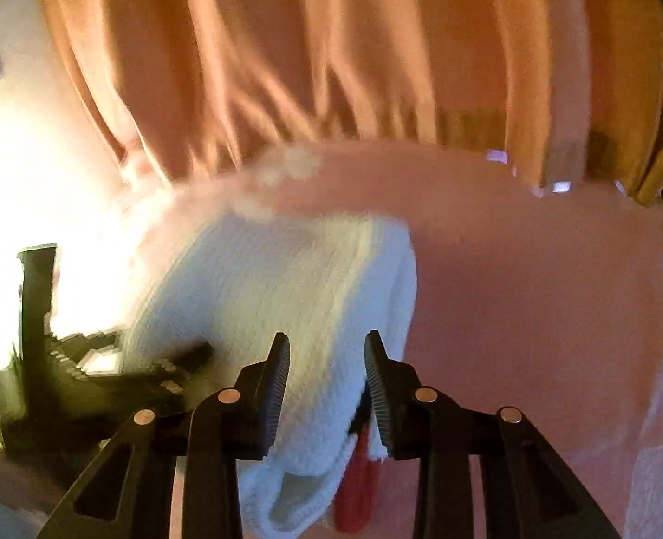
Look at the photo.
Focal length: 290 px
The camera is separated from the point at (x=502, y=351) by 7.2 in.
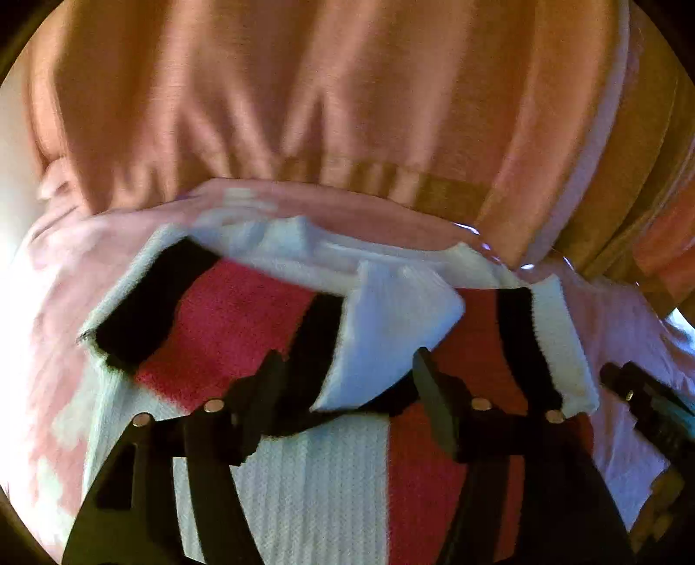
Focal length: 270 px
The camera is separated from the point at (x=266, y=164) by 12.6 in.
